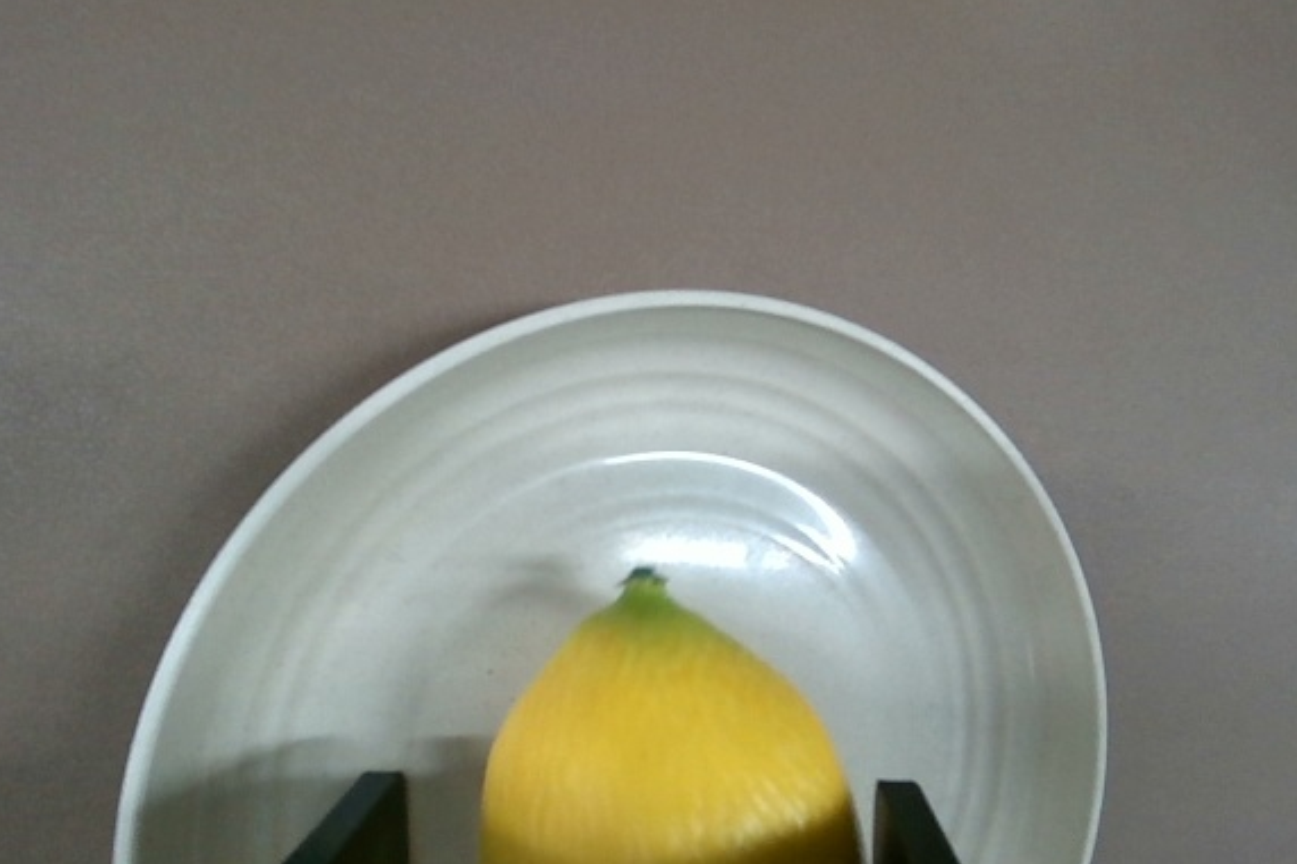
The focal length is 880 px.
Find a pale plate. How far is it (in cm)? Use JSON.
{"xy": [821, 497], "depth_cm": 18.3}
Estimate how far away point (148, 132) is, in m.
0.147
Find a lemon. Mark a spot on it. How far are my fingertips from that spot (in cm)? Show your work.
Where the fingertips would meet: pixel (641, 829), depth ≈ 16.4 cm
Lemon: pixel (672, 844), depth ≈ 12.8 cm
Forward = object depth − fingertip depth = 12.8 − 16.4 = -3.6 cm
Right of the fingertips ≈ 0.7 cm
Down from the fingertips ≈ -1.2 cm
Distance = √(forward² + right² + down²) = √((-3.6)² + 0.7² + (-1.2)²) = 3.9 cm
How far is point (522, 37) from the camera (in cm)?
16.8
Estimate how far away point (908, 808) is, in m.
0.139
